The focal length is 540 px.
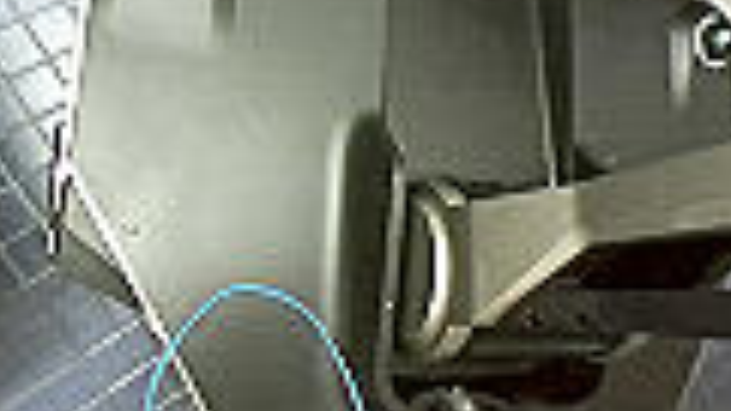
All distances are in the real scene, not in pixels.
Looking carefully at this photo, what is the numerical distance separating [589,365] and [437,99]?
0.869 ft

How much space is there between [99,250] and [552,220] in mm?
289

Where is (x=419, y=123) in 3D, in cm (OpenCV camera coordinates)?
(4.8, -7.2, 47.9)

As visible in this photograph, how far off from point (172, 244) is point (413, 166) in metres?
0.21

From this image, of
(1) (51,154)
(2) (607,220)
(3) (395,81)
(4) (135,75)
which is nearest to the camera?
(2) (607,220)

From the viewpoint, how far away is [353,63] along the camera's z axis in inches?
16.85

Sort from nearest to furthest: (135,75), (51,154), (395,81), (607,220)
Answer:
(607,220) → (135,75) → (395,81) → (51,154)

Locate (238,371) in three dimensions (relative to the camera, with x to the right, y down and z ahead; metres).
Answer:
(-0.087, 0.114, 0.370)

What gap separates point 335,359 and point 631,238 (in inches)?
8.96

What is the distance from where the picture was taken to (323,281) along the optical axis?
1.312 feet

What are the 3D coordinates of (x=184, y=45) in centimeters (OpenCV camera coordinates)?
(-13.0, -11.5, 38.2)

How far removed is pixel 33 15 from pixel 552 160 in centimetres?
59.1

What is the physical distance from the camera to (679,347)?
1.707 feet

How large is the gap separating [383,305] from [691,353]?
1.107 ft

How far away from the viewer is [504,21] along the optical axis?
1.763 ft

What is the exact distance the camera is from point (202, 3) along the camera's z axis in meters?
0.39

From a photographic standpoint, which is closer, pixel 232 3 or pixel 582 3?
pixel 232 3

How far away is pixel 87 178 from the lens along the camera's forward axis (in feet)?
1.14

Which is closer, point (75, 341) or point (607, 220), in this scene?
point (607, 220)

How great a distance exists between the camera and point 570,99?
1.661 ft

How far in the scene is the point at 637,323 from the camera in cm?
24.6

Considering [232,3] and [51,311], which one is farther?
[51,311]

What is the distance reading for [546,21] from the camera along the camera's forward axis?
0.54m
